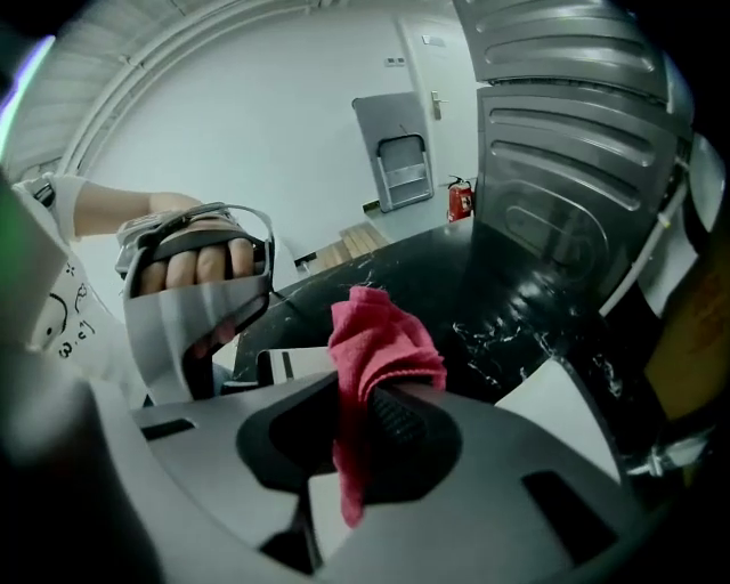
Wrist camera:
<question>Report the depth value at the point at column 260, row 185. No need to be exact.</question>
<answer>I'd estimate 1.3 m.</answer>
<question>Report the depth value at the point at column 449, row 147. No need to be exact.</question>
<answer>I'd estimate 1.5 m.</answer>
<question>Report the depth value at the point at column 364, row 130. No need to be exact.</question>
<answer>I'd estimate 1.1 m.</answer>
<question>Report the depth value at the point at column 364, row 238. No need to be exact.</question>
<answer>I'd estimate 1.6 m.</answer>
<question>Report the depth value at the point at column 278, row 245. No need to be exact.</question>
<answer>I'd estimate 1.5 m.</answer>
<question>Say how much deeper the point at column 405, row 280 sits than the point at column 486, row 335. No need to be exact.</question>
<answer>About 0.1 m further away.</answer>
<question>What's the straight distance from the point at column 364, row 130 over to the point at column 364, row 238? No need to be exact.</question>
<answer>1.0 m</answer>
